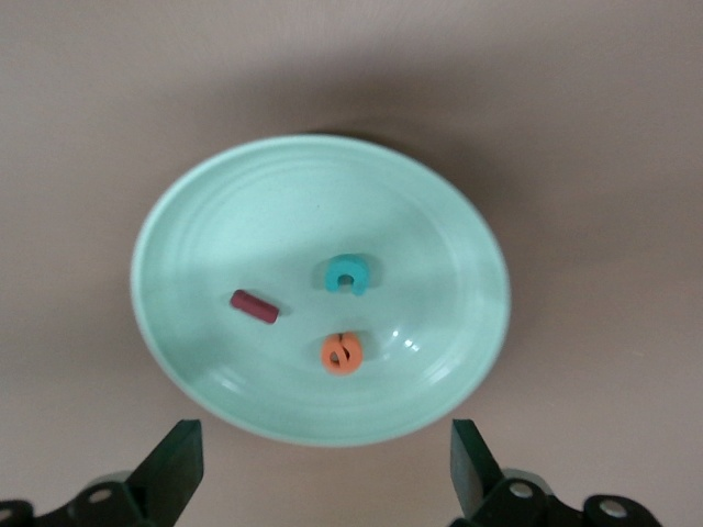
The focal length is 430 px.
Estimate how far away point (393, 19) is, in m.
0.183
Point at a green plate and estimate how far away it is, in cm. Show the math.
Pixel: (255, 222)
Edges: (132, 290), (509, 290)
Span in pixels = 509 - 132 = 377 px
Real span ≈ 19.7 cm
Distance = focal length × real span / span in pixels = 430 × 19.7 / 377 = 22.5 cm
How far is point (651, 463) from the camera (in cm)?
31.8
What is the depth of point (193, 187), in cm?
20.3
